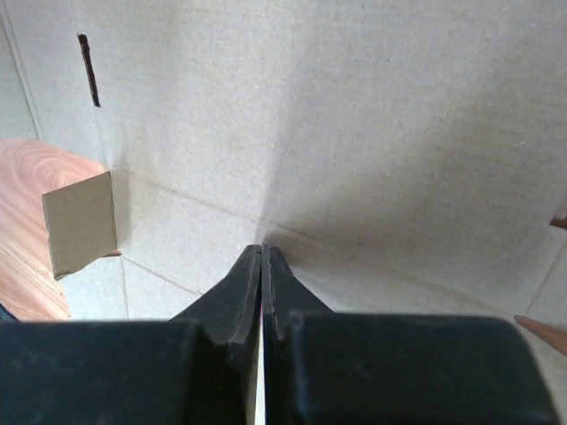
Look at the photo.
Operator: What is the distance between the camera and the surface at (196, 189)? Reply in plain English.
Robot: The surface at (196, 189) is at a depth of 15.4 cm.
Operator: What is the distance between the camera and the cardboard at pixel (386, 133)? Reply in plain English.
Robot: The cardboard at pixel (386, 133) is at a depth of 10.9 cm.
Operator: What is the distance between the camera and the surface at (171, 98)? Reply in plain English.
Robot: The surface at (171, 98) is at a depth of 14.2 cm.
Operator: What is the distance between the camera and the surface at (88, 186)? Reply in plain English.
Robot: The surface at (88, 186) is at a depth of 17.3 cm.
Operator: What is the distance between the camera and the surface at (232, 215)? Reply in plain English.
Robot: The surface at (232, 215) is at a depth of 15.0 cm.
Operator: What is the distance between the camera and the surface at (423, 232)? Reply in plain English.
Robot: The surface at (423, 232) is at a depth of 11.5 cm.
